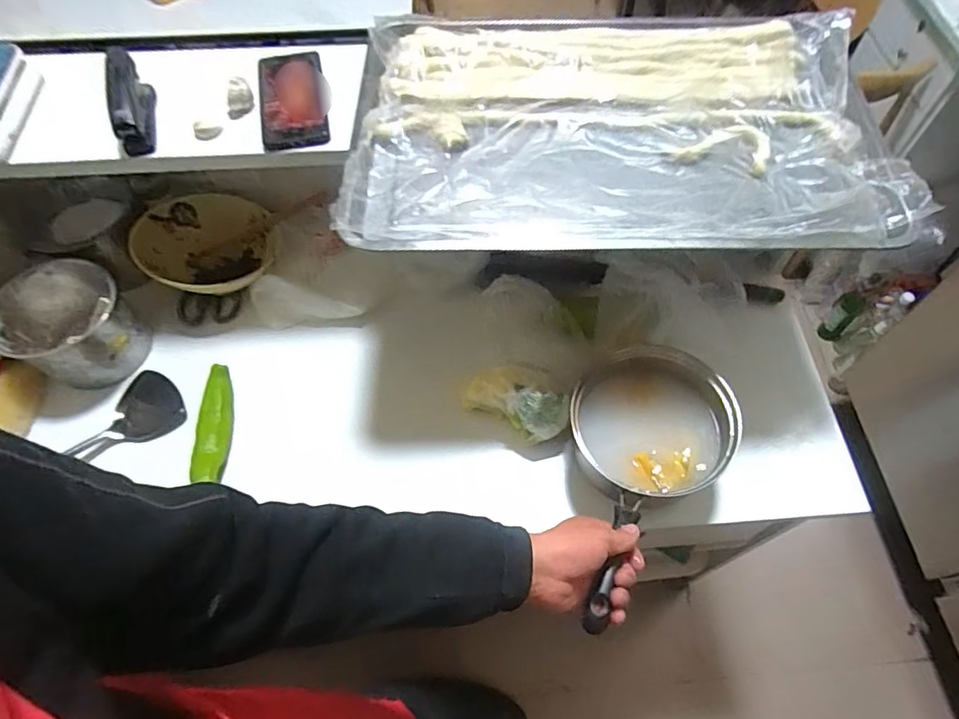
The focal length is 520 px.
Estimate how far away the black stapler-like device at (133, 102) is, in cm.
58.1
